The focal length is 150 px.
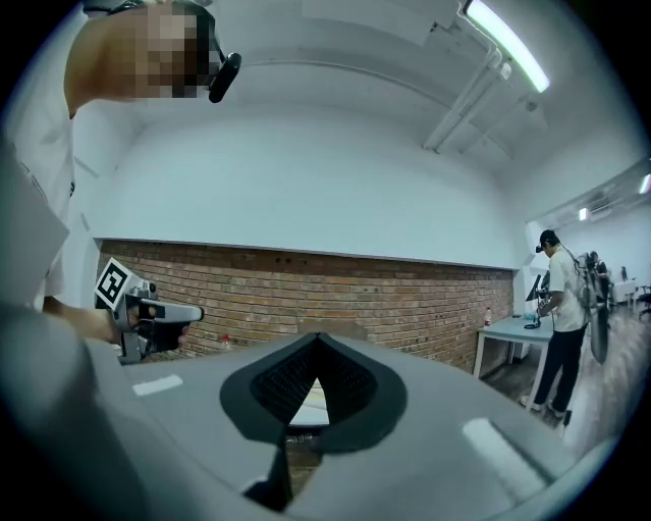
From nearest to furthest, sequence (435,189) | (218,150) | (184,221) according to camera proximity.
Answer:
(184,221)
(218,150)
(435,189)

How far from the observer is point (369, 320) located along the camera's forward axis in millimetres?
1059

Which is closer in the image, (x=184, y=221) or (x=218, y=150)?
(x=184, y=221)

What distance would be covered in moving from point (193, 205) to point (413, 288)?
1.84 metres

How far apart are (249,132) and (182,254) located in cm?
123.0

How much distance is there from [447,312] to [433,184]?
123.5cm

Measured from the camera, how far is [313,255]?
3.586 ft

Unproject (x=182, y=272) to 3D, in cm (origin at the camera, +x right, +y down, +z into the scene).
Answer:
(-109.4, 10.0, 92.2)

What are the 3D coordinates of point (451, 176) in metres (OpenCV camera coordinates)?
(1.454, -0.947, 1.345)

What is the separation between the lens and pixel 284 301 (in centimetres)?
100.5

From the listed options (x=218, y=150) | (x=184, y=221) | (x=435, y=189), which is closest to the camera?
(x=184, y=221)

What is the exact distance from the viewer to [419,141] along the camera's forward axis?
4.543 ft

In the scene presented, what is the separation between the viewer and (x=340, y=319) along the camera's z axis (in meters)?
1.03

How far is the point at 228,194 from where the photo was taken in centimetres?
94.6

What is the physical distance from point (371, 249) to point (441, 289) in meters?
0.83

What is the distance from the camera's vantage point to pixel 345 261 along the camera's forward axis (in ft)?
3.67

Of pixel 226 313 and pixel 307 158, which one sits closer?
pixel 226 313

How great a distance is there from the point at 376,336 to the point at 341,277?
0.51 meters

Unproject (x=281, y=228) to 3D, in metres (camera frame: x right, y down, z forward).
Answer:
(-0.282, -0.203, 0.954)

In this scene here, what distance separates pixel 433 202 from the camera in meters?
1.20

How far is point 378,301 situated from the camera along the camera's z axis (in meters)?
1.10

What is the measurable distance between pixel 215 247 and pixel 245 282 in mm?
368

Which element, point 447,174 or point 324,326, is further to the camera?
point 447,174
